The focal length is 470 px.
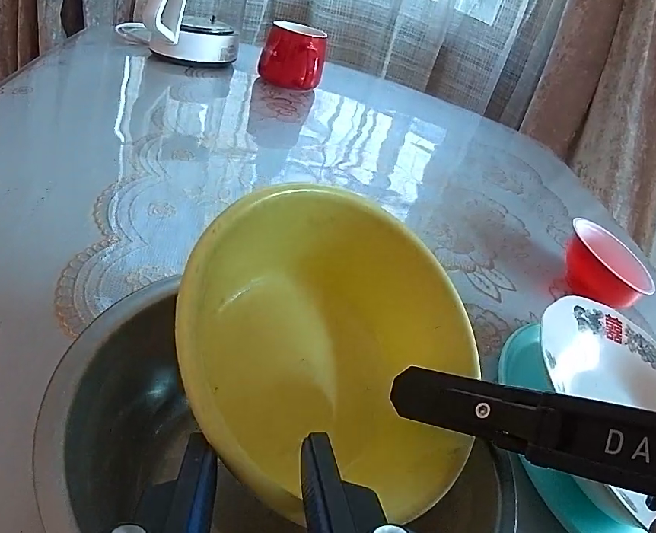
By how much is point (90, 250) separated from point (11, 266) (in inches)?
2.01

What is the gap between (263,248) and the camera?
16.5 cm

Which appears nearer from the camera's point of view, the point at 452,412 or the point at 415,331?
the point at 452,412

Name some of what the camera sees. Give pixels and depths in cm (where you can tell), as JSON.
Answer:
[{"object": "teal plate", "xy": [565, 500], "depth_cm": 21.1}, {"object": "yellow plate", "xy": [323, 340], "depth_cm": 18.0}, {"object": "white kettle", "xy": [192, 12]}, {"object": "small red bowl", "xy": [606, 263]}, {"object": "red mug", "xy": [294, 55], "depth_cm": 58.6}, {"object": "steel basin", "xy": [123, 400], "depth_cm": 15.9}]

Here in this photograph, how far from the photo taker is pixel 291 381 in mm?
165

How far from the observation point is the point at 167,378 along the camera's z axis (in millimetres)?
183

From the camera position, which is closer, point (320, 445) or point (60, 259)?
point (320, 445)

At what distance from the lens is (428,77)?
114.7 cm

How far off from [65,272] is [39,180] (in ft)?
0.37

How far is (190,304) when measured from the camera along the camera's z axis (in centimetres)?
12.5

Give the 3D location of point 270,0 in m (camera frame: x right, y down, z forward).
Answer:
(-0.113, -0.648, 0.996)

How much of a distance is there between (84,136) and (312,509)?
0.39 m

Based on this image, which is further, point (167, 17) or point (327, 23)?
point (327, 23)

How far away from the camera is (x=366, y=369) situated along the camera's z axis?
184mm

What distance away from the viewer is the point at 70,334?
209 millimetres

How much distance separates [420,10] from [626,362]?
3.283 ft

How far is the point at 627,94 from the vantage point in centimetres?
88.5

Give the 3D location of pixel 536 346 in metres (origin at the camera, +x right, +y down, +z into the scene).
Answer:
(0.154, 0.054, 0.314)
